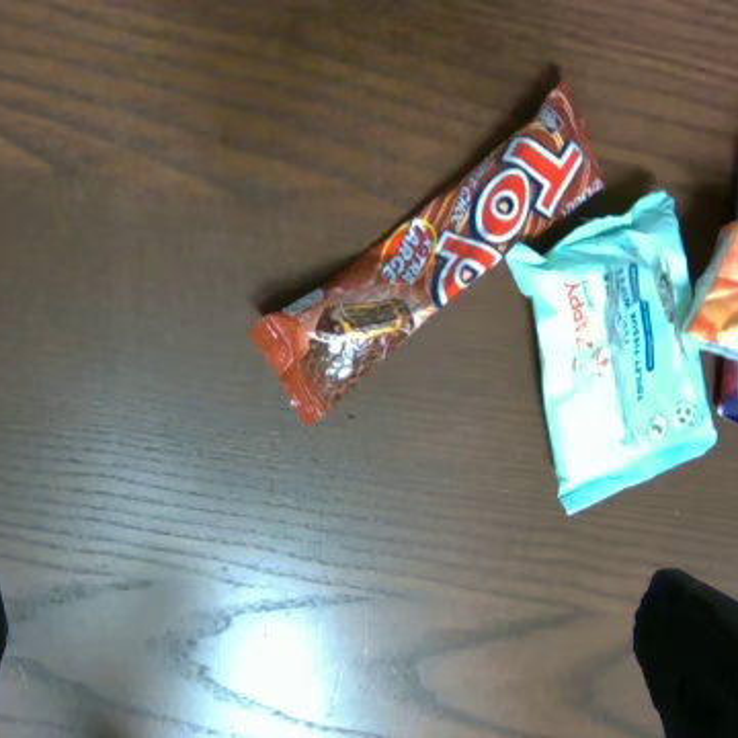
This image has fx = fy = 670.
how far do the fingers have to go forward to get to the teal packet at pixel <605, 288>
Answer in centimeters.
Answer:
19.5 cm
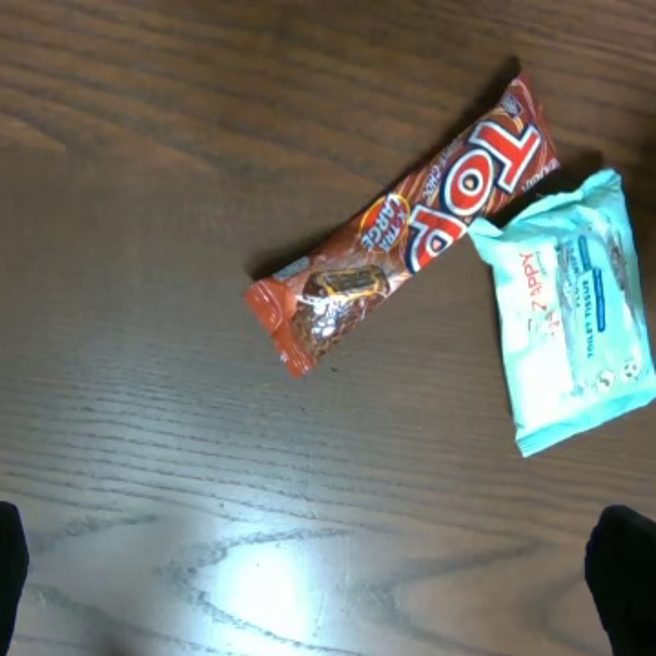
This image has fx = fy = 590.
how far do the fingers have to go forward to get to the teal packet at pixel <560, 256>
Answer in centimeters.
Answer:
19.6 cm
